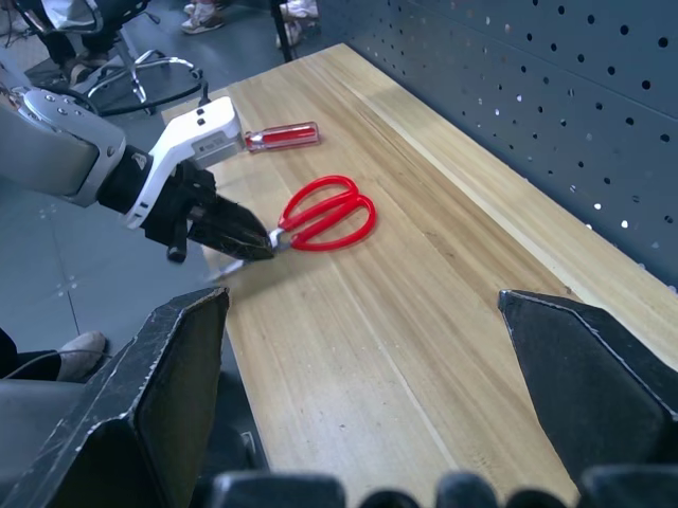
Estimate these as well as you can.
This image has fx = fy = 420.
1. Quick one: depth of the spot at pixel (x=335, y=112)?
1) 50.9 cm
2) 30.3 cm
1
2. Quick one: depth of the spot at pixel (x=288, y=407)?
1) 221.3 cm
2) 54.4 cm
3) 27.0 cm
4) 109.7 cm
3
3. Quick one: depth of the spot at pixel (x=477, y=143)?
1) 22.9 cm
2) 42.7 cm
2
